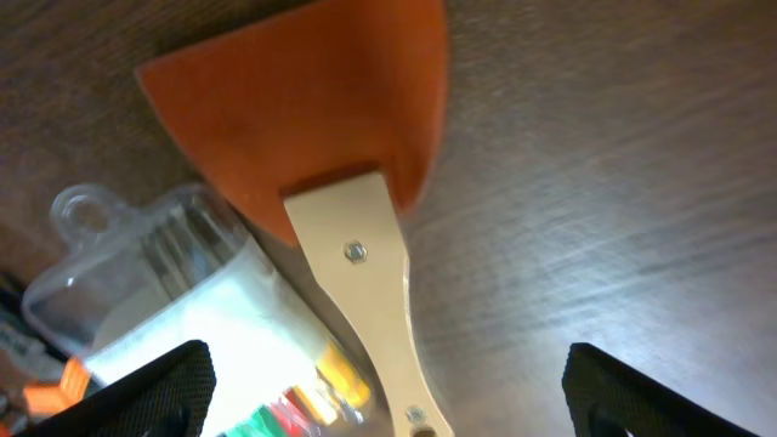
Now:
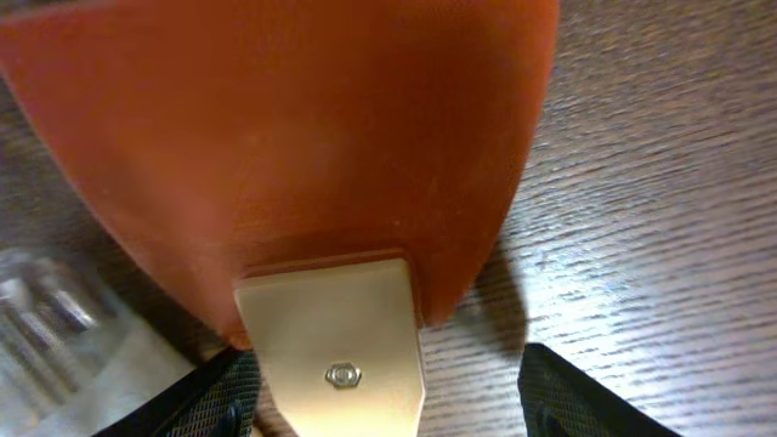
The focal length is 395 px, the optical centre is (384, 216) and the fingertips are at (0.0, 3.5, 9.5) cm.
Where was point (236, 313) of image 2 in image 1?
[288, 223]
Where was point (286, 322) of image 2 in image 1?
[312, 218]
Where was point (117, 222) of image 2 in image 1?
[210, 167]
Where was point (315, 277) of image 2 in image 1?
[325, 186]
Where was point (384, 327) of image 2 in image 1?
[374, 216]
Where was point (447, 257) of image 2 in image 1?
[406, 166]
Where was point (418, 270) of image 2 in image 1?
[388, 179]
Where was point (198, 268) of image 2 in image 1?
[261, 194]
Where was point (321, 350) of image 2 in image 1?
[338, 235]
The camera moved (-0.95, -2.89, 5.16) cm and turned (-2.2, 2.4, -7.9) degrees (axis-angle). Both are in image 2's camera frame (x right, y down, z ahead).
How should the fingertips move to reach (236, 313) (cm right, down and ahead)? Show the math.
In image 1: (288, 223)
Lens distortion: small
Without the rotation = (288, 223) rotated by (2.2, -2.4, 7.9) degrees = (271, 193)
Shift in y = 193 - 313 = -120 px
Pixels from centre = 193 - 216 = -23 px
Depth = (focal length * move down - pixels from centre * move ahead) / shift = (395 * (-2.89) - (-23) * 5.16) / (-120) = (-1141.55 - (-118.68)) / (-120) = -1022.87 / (-120) = 8.5 cm
Right of the camera = (x - centre x) * depth / focal length = (236 - 384) * 8.5 / 395 = -3.2 cm
Down from the camera = (y - centre y) * depth / focal length = (313 - 216) * 8.5 / 395 = 2.1 cm
Offset = (right, down, depth) - fingertips = (-3.2, 2.1, 8.5) - (0.0, 3.5, 9.5) = (-3.2, -1.4, -1.0) cm
Between the fingers? maybe
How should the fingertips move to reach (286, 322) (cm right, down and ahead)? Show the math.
In image 1: (312, 218)
Lens distortion: small
Without the rotation = (312, 218) rotated by (2.2, -2.4, 7.9) degrees = (296, 192)
Shift in y = 192 - 322 = -130 px
Pixels from centre = 192 - 216 = -24 px
Depth = (focal length * move down - pixels from centre * move ahead) / shift = (395 * (-2.89) - (-24) * 5.16) / (-130) = (-1141.55 - (-123.84)) / (-130) = -1017.71 / (-130) = 7.8 cm
Right of the camera = (x - centre x) * depth / focal length = (286 - 384) * 7.8 / 395 = -1.9 cm
Down from the camera = (y - centre y) * depth / focal length = (322 - 216) * 7.8 / 395 = 2.1 cm
Offset = (right, down, depth) - fingertips = (-1.9, 2.1, 7.8) - (0.0, 3.5, 9.5) = (-1.9, -1.4, -1.7) cm
Between the fingers? no
